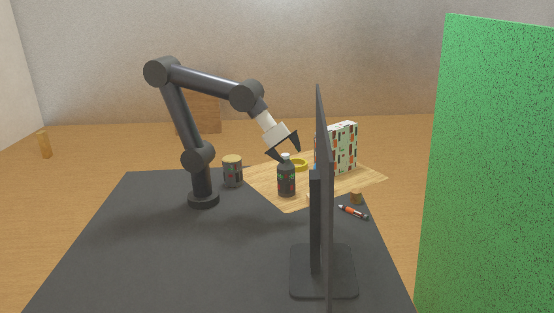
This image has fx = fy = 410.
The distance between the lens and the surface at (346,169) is 1.61 m.
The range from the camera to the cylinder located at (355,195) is 1.37 m.
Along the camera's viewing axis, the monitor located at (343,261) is 1.08 m out.
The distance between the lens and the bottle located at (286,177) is 1.41 m.
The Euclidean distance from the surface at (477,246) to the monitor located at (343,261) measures 0.56 m.
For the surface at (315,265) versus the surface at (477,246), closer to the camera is the surface at (315,265).
